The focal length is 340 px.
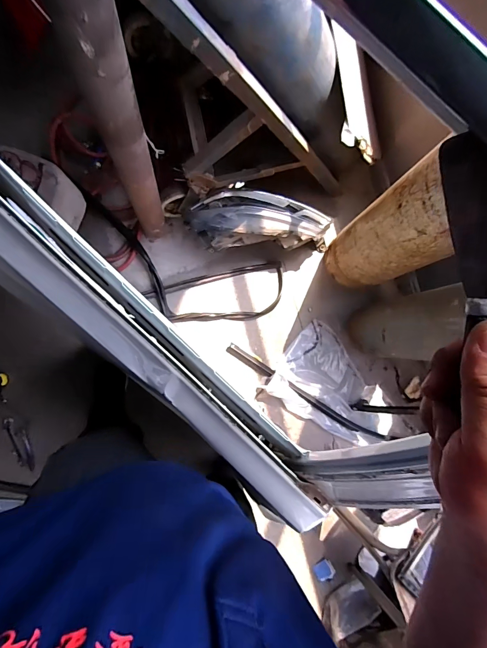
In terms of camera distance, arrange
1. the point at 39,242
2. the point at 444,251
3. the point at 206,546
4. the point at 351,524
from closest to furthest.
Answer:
the point at 206,546 < the point at 39,242 < the point at 444,251 < the point at 351,524

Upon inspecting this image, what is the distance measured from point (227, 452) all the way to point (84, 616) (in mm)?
421

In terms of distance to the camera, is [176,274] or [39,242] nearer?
[39,242]

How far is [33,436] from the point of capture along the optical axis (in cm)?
125.2

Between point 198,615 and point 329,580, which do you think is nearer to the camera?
point 198,615

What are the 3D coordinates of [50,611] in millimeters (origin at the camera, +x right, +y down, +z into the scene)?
(-81, 120, 143)

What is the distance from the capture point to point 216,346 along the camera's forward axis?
53.22 inches

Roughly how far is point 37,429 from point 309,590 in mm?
1214

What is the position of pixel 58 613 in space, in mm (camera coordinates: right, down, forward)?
(-77, 121, 143)

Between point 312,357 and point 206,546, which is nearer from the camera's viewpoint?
point 206,546

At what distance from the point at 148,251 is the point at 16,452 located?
34.87 inches

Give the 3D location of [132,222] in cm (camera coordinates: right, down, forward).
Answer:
(-43.2, -39.8, 133.1)

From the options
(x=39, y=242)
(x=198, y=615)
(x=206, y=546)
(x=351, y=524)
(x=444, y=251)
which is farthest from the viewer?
(x=351, y=524)

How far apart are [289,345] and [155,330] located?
0.938 m

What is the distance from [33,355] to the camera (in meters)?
1.256

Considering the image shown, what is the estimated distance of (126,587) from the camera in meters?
0.169

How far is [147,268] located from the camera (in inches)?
52.70

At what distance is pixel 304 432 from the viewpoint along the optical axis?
139.2 cm

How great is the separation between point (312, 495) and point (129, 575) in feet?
1.360

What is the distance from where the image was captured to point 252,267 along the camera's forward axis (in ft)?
4.621

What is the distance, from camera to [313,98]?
2.978 feet

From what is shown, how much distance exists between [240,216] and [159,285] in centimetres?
42.0

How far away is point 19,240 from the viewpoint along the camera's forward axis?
497 millimetres
